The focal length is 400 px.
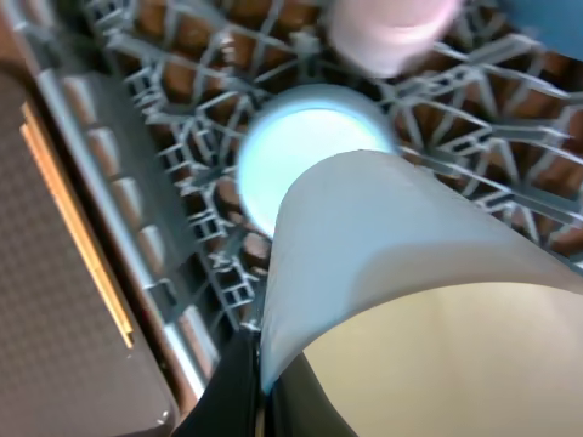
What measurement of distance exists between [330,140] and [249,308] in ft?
0.61

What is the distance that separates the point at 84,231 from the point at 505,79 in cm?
37.9

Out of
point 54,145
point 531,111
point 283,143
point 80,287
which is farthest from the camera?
point 80,287

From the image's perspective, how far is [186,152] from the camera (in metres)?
0.33

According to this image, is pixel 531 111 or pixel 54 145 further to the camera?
pixel 54 145

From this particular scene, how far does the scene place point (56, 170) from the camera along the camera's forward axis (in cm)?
35.1

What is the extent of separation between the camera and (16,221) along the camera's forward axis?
1.222 feet

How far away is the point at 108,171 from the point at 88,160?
17mm

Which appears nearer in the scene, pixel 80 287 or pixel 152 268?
pixel 152 268

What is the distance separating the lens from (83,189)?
0.36 meters

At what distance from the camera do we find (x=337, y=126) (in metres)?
0.24

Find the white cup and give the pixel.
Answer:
[418,243]

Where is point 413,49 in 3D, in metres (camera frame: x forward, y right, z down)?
(0.222, 0.066, -0.093)

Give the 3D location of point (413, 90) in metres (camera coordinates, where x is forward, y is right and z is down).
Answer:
(0.303, 0.090, -0.096)

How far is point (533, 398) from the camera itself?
0.340 feet

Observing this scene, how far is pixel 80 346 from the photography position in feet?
1.31

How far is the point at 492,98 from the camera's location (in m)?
0.30

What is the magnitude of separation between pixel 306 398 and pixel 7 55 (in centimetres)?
42.0
